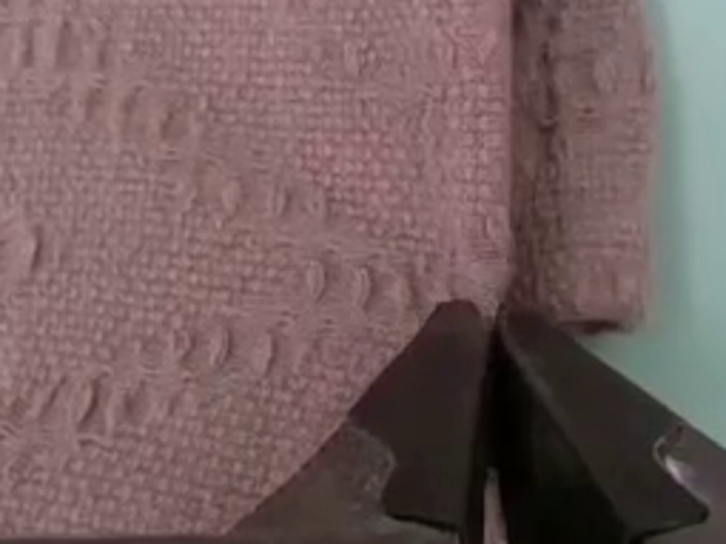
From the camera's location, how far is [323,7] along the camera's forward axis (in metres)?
0.13

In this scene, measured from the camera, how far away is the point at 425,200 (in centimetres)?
12.7

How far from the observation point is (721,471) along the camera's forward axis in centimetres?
6.7

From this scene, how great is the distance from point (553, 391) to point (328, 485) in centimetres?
2.5

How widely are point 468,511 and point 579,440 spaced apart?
12mm

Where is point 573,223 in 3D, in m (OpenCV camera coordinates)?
(0.029, -0.007, 0.126)

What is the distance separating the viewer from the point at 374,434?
7.4 cm

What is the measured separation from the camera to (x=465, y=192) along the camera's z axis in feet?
0.41

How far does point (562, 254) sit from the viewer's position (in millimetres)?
126

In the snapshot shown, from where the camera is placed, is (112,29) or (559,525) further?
(112,29)

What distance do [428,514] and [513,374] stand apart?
0.095 ft

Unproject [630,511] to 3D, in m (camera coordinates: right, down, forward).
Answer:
(0.018, 0.016, 0.062)

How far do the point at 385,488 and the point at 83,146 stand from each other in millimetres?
94

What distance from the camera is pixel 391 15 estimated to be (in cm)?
13.0

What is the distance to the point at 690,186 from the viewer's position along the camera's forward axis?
4.93 inches

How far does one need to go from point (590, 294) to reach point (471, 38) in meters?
0.04

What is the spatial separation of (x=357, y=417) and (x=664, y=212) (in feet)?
0.22

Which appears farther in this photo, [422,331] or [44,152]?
[44,152]

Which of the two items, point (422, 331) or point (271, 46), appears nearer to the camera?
point (422, 331)

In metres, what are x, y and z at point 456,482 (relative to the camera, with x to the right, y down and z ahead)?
(0.007, 0.015, 0.066)

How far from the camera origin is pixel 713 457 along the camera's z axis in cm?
6.9
